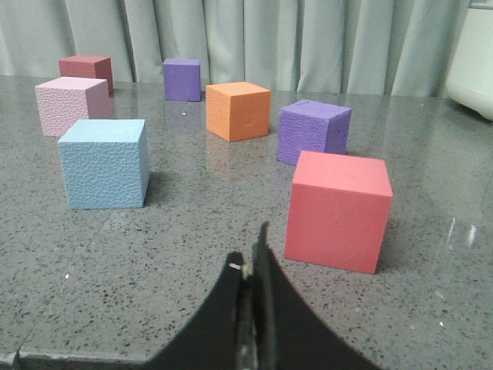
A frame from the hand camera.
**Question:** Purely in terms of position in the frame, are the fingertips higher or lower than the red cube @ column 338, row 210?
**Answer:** lower

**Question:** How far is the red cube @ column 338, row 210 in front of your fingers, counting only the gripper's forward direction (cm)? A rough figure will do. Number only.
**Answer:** 12

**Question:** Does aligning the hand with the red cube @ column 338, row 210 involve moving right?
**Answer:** yep

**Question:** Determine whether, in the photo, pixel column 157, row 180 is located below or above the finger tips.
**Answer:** above

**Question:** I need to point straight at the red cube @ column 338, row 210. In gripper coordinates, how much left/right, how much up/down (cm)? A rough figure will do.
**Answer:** 6 to the right and 3 down

